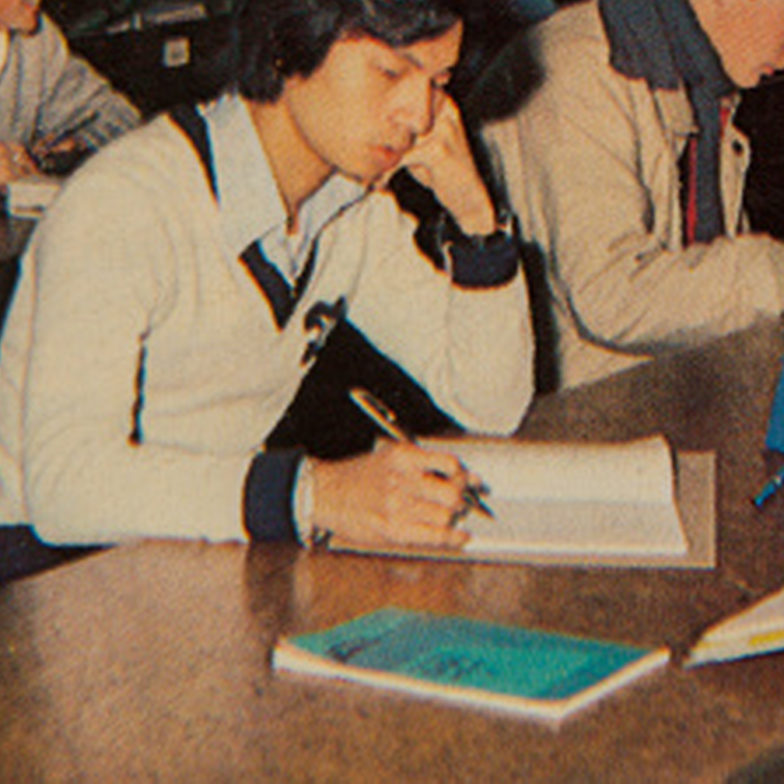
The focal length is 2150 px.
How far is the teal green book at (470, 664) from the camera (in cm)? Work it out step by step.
Opposite edges: (280, 639), (616, 692)
Actual size ≈ 24.4 cm
Size in the image = sqrt((616 - 280)^2 + (692 - 639)^2) = 340 px
Depth = focal length * actual size / size in the image = 2150 * 24.4 / 340 = 154.3 cm
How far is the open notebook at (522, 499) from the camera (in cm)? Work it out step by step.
Opposite edges: (355, 550), (715, 550)
Actual size ≈ 32.0 cm
Size in the image = 715 - 355 = 360 px
Depth = focal length * actual size / size in the image = 2150 * 32.0 / 360 = 191.1 cm
